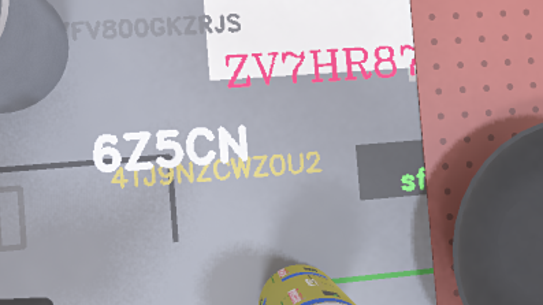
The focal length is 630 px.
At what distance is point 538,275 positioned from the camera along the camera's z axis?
1.359ft

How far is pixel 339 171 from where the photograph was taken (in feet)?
1.36

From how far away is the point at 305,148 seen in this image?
415mm

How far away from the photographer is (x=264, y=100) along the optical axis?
41.4 cm

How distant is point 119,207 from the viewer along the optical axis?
0.41m

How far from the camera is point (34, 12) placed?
341mm

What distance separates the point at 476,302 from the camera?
0.39m

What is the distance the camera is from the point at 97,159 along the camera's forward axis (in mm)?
406
